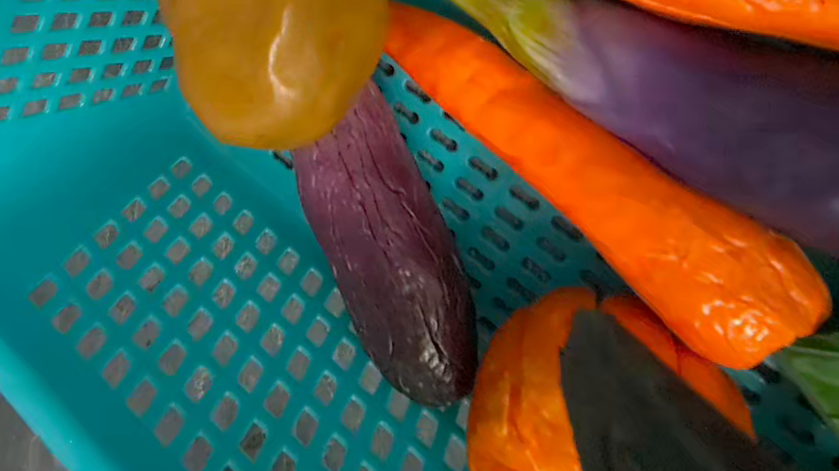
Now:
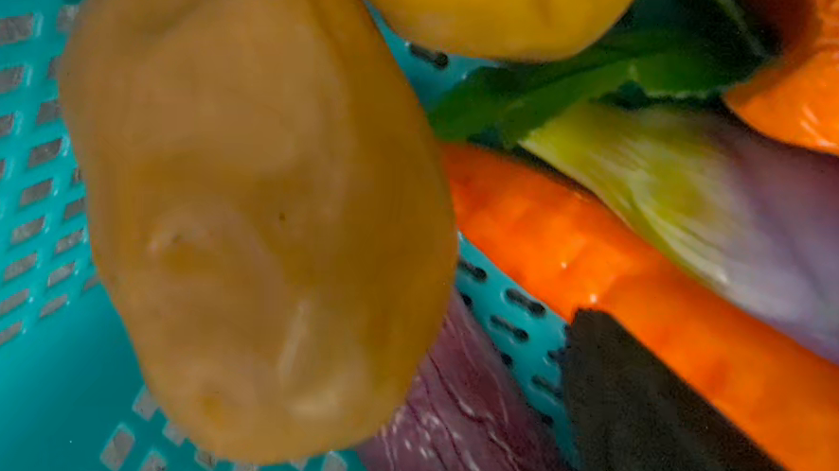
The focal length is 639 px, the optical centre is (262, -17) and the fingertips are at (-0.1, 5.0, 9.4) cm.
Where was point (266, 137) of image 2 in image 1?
out of view
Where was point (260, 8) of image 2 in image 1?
out of view
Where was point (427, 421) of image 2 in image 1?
[359, 186]
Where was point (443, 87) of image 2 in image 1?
out of view
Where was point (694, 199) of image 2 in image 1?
[545, 23]
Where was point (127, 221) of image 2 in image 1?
out of view
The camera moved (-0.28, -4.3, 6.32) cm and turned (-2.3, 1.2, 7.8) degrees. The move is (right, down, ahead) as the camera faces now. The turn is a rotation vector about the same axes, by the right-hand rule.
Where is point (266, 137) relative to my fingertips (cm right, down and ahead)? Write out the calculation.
Same point in image 1: out of view, so can't triangulate
Depth by eye ≈ 8.7 cm
Right of the camera = (x − centre x) × depth ÷ focal length = (266 − 262) × 8.7 ÷ 639 = 0.1 cm
Down from the camera = (y − centre y) × depth ÷ focal length = (137 − (-17)) × 8.7 ÷ 639 = 2.1 cm
Offset = (right, down, depth) − fingertips = (0.1, 2.1, 8.7) − (-0.1, 5.0, 9.4) = (0.2, -2.9, -0.7) cm
If I closed now, would that point be between the fingertips? no
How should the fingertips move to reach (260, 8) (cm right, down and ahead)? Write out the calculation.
Same point in image 1: out of view, so can't triangulate
Depth by eye ≈ 9.1 cm
Right of the camera = (x − centre x) × depth ÷ focal length = (260 − 262) × 9.1 ÷ 639 = 0.0 cm
Down from the camera = (y − centre y) × depth ÷ focal length = (8 − (-17)) × 9.1 ÷ 639 = 0.4 cm
Offset = (right, down, depth) − fingertips = (0.0, 0.4, 9.1) − (-0.1, 5.0, 9.4) = (0.1, -4.6, -0.3) cm
If I closed now, would that point be between the fingertips? no
